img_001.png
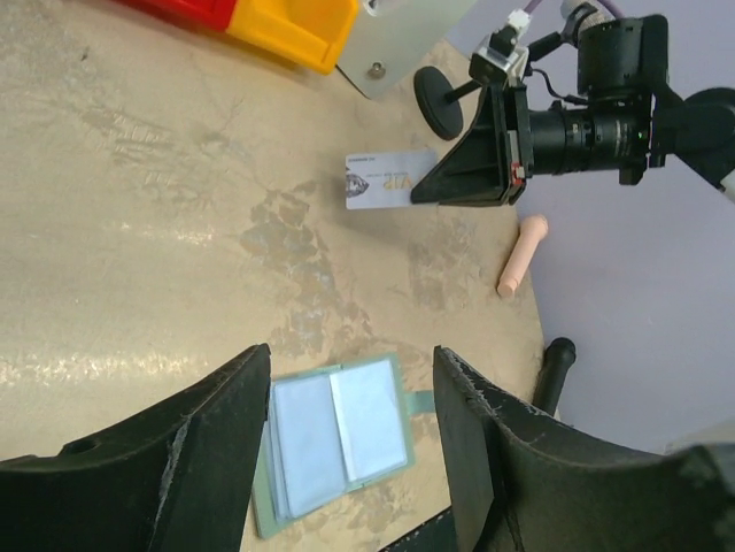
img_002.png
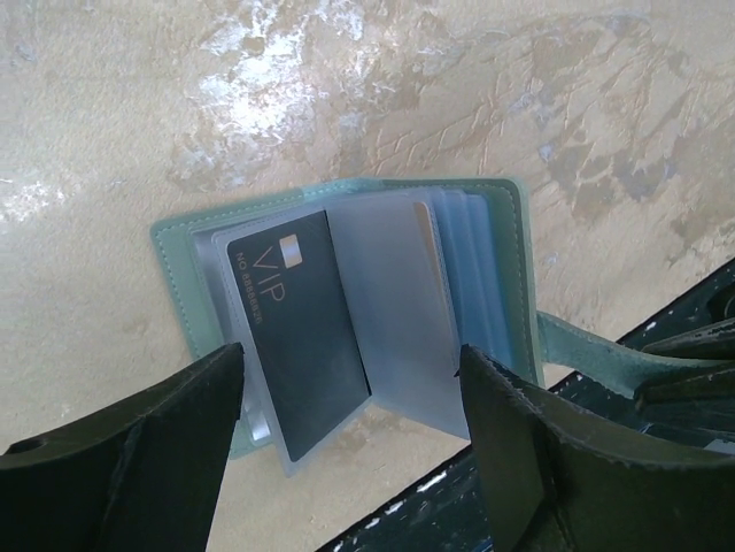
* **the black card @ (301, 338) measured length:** 3.4 inches
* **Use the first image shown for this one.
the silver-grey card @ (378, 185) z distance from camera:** 16.3 inches
